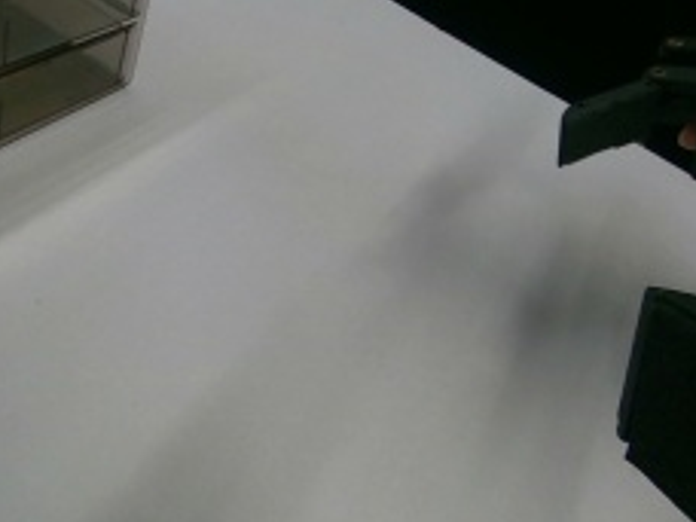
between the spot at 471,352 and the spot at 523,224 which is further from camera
spot at 523,224

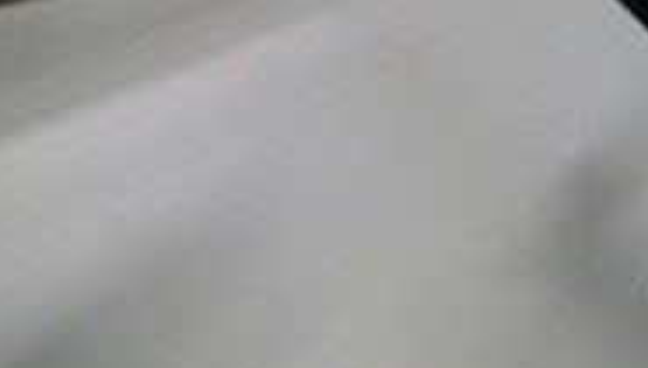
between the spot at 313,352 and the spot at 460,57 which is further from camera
spot at 460,57

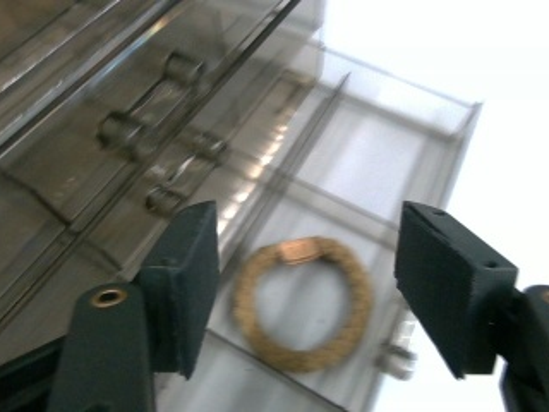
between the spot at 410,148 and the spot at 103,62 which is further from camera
spot at 410,148

